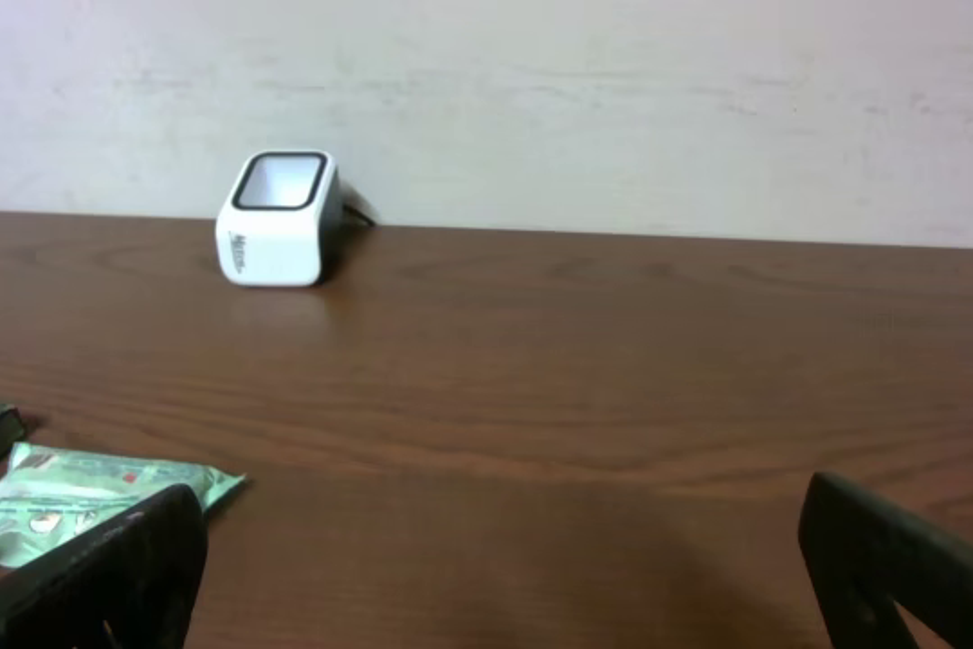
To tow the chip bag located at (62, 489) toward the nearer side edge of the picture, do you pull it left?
yes

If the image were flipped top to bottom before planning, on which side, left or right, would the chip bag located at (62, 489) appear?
left

